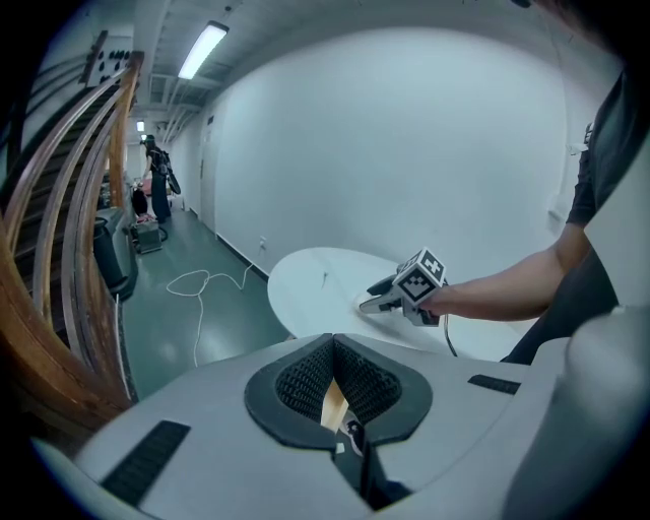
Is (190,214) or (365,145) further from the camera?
(190,214)

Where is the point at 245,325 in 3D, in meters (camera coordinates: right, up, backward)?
(-0.623, -0.496, -1.011)

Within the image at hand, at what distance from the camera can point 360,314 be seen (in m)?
0.383

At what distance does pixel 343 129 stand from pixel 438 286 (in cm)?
92.0

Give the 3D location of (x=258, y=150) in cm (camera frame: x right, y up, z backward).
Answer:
(-61.3, 94.3, -110.6)

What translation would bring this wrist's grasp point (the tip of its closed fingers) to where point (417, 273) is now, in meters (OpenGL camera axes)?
(0.147, 0.028, -0.136)

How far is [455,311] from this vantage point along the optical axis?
0.798 feet

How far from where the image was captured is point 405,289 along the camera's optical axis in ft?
0.875

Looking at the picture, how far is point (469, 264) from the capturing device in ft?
1.866

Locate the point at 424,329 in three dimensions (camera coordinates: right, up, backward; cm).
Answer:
(26.6, -19.8, -36.8)

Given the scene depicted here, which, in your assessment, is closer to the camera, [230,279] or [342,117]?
[342,117]

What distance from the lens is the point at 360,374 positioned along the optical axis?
0.234ft

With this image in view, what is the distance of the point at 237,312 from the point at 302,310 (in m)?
1.041

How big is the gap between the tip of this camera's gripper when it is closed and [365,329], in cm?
26.9

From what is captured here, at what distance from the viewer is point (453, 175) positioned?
515mm

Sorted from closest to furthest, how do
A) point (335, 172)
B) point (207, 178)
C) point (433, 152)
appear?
point (433, 152)
point (335, 172)
point (207, 178)

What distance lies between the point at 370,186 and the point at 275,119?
981mm

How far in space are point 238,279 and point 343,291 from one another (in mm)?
1365

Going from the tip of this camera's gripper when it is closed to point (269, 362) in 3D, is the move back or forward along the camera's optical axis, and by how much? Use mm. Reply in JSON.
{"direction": "back", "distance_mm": 46}

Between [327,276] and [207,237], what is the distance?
241.4 cm

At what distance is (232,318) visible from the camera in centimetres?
102.8

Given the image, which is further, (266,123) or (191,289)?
(191,289)

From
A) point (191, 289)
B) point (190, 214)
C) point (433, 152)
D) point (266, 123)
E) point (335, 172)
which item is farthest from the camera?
point (190, 214)

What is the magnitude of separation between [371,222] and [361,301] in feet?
1.643

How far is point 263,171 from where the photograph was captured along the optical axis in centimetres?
112.6

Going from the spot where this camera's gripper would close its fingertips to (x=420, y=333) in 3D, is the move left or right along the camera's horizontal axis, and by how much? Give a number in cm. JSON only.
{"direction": "right", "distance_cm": 24.0}

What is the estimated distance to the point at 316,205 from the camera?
94.4 centimetres
